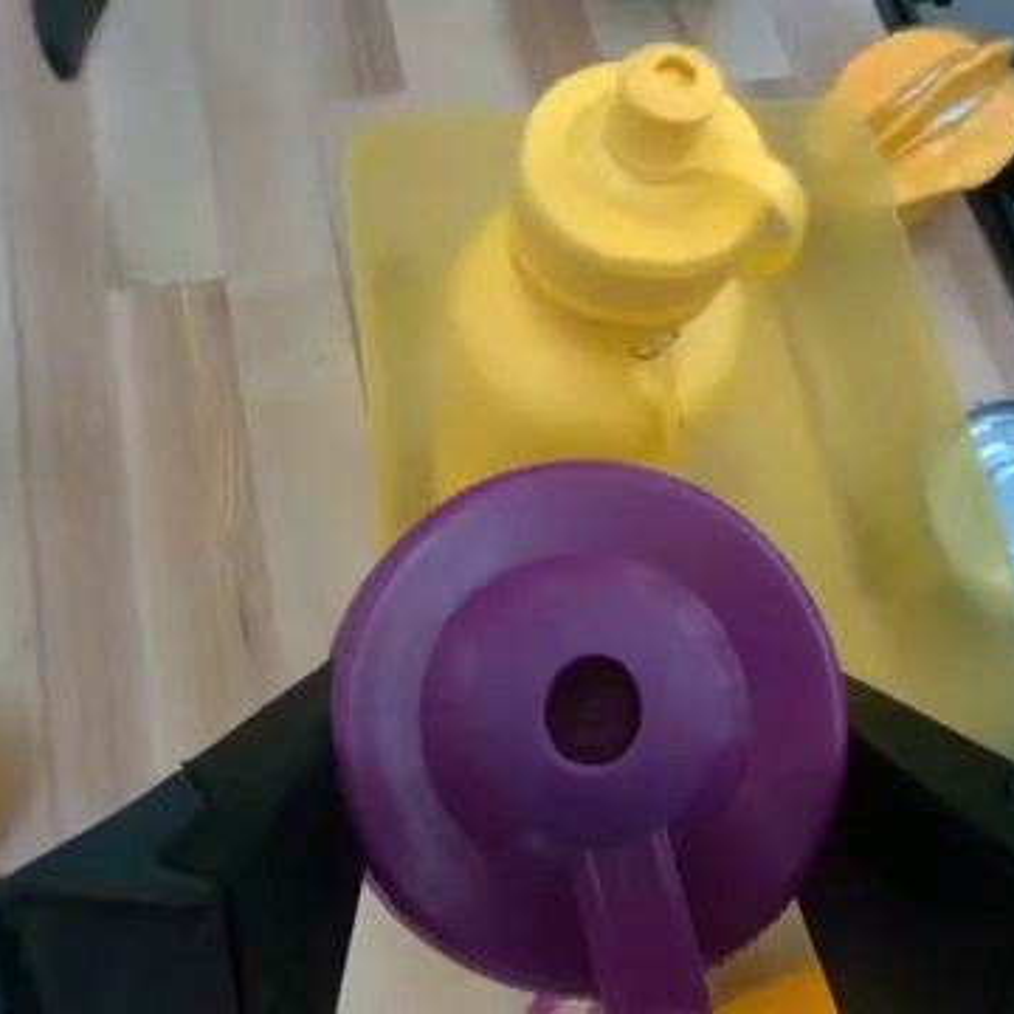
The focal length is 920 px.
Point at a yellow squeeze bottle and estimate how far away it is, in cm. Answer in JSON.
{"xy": [595, 291], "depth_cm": 16.4}
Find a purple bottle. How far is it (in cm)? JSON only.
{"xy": [590, 694], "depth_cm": 7.1}
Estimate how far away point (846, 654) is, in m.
0.32
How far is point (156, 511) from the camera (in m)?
0.32
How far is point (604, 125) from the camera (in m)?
0.16
